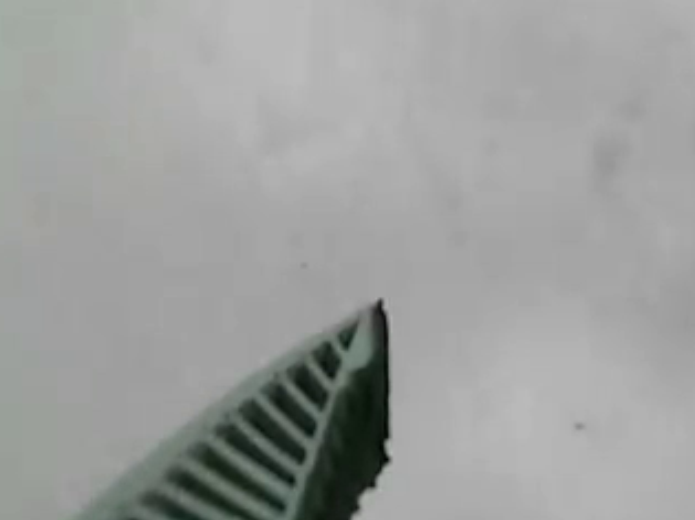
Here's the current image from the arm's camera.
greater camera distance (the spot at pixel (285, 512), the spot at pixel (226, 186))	spot at pixel (226, 186)
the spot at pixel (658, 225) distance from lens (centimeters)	18.3
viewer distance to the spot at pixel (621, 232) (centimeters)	18.4
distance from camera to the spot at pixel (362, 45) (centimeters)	20.2
